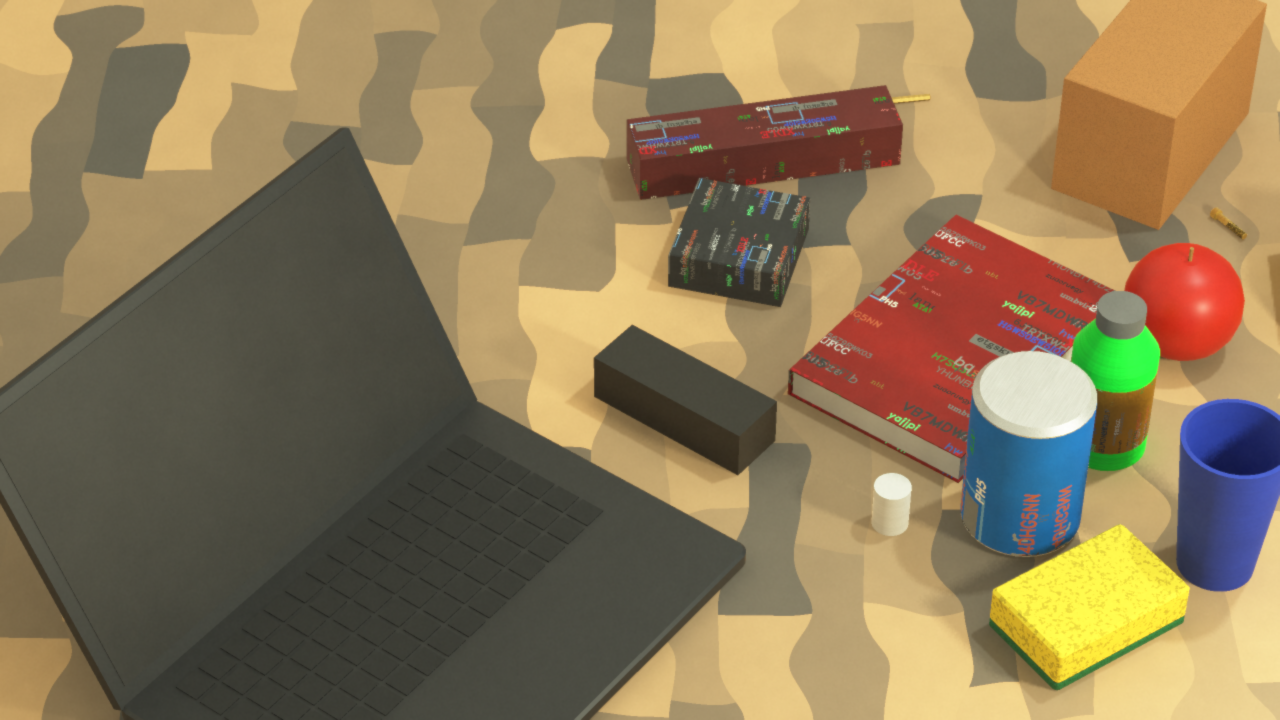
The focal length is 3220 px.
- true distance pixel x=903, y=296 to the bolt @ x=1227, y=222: 0.25 metres.
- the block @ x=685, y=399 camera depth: 2.02 metres.
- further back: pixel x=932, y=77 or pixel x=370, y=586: Pixel x=932, y=77.
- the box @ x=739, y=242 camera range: 2.13 metres.
